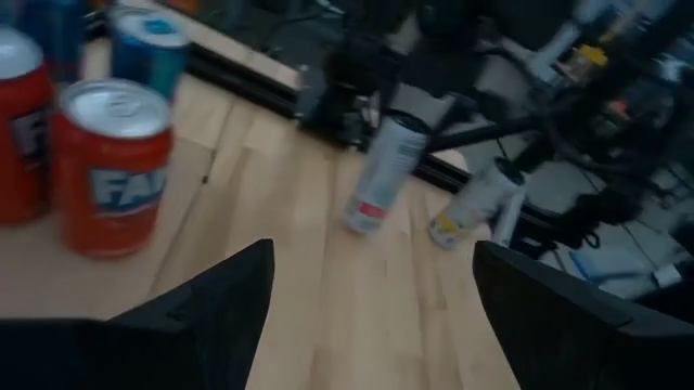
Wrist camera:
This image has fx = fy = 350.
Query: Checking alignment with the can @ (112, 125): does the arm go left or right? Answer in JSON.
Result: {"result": "left"}
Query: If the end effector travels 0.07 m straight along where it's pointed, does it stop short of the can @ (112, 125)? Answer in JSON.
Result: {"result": true}
